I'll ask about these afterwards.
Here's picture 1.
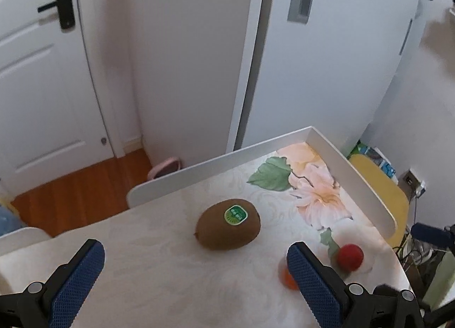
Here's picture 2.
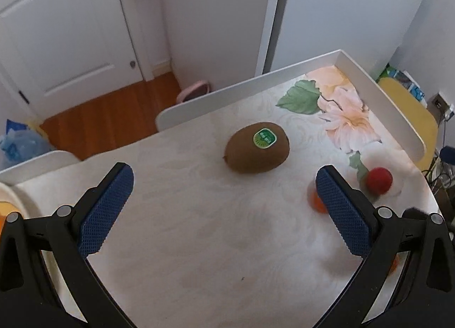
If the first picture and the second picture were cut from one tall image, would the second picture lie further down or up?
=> down
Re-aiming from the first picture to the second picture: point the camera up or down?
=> down
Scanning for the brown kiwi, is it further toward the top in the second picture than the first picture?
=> yes
